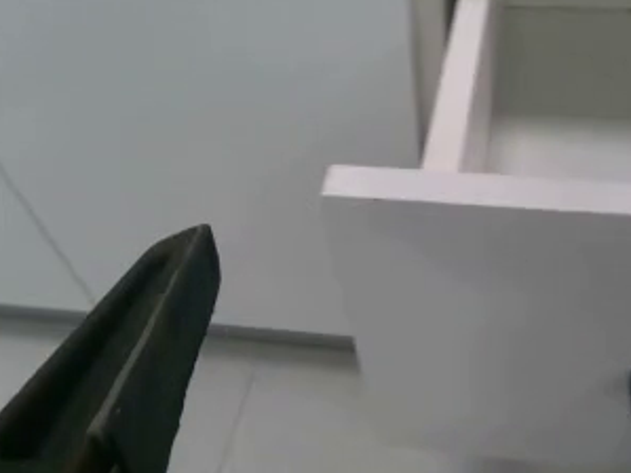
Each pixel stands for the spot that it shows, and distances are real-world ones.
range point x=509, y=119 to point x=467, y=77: 17.8cm.
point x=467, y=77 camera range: 36.3cm.
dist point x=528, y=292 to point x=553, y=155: 26.2cm.
